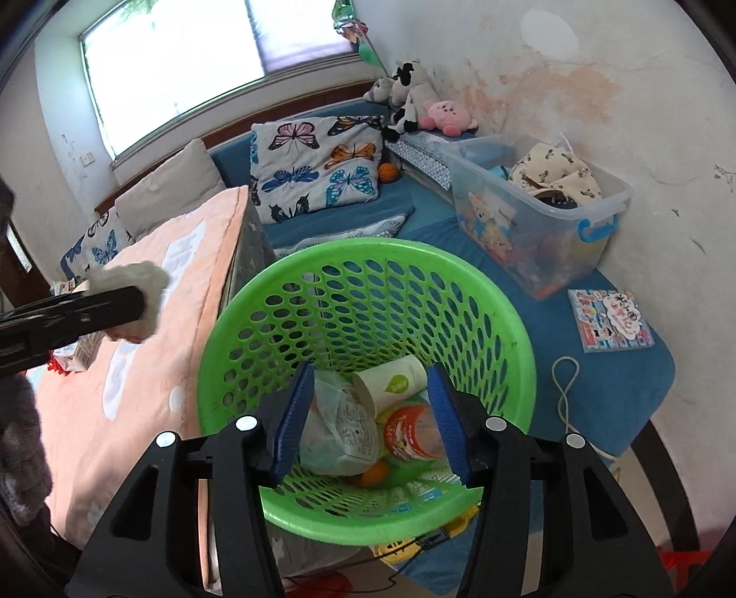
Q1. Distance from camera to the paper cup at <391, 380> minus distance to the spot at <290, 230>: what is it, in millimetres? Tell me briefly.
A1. Depth difference is -667 millimetres.

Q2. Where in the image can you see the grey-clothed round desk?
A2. I can't tell, because I don't see any grey-clothed round desk.

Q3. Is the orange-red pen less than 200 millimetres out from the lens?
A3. There isn't an orange-red pen in this view.

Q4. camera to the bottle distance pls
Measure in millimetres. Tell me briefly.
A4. Estimated at 248 millimetres.

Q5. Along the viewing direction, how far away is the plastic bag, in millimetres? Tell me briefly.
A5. It's about 290 millimetres away.

